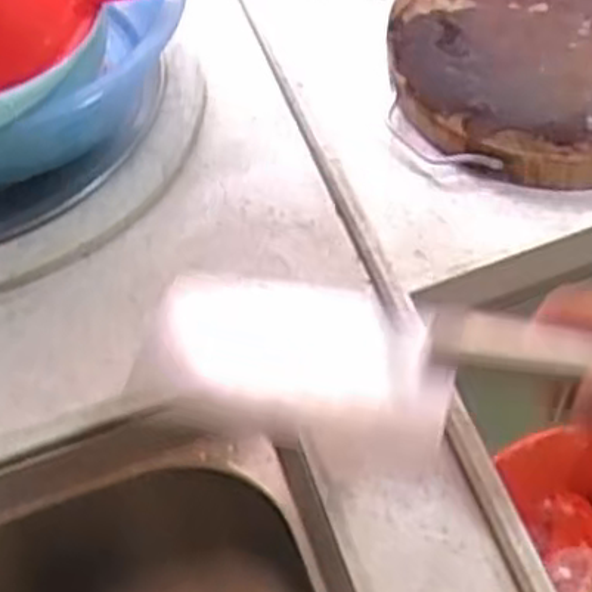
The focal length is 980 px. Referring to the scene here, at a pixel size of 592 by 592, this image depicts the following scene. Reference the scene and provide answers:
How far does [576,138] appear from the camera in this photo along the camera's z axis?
0.76m

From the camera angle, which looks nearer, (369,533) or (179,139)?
(369,533)

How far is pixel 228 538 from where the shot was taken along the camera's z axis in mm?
755

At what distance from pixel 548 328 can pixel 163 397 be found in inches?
10.72

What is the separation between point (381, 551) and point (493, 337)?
15.5 cm

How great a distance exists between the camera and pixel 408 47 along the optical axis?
2.766ft

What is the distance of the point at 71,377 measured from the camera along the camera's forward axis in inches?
26.83

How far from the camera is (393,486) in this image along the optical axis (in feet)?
1.95

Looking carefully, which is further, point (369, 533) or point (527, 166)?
point (527, 166)

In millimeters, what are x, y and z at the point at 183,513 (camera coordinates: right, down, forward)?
(-83, 165, 768)

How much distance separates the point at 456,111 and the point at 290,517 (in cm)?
34.7

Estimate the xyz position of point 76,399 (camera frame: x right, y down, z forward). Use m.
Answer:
(-0.142, 0.068, 0.671)

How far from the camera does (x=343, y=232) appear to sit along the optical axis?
0.72 meters

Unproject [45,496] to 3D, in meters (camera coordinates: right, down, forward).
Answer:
(-0.163, 0.132, 0.678)

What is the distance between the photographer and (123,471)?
26.70 inches

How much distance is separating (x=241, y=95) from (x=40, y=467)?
0.33 m

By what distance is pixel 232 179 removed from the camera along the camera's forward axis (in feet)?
2.52

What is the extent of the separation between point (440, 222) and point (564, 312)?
260 mm

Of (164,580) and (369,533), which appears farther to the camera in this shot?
(164,580)

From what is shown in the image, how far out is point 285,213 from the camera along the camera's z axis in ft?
2.44

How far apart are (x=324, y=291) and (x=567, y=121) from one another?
0.836 feet
